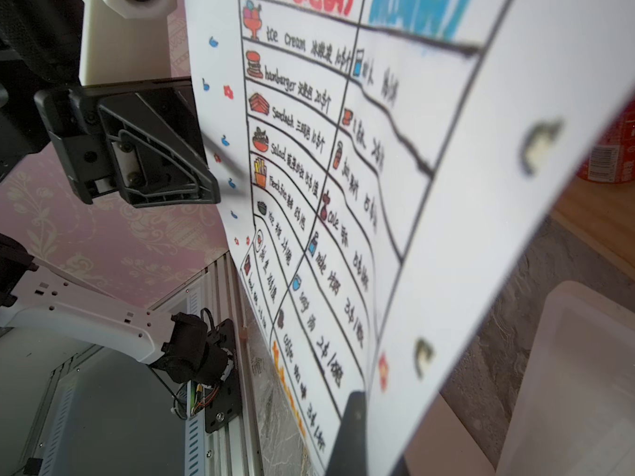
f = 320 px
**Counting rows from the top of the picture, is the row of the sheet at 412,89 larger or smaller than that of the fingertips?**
smaller

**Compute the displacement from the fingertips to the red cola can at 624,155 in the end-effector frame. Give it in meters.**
right by 0.199 / up by 0.027 / forward by 0.178

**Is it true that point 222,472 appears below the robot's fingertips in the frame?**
yes

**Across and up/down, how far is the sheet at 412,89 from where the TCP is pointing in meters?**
right by 0.009 / up by 0.083

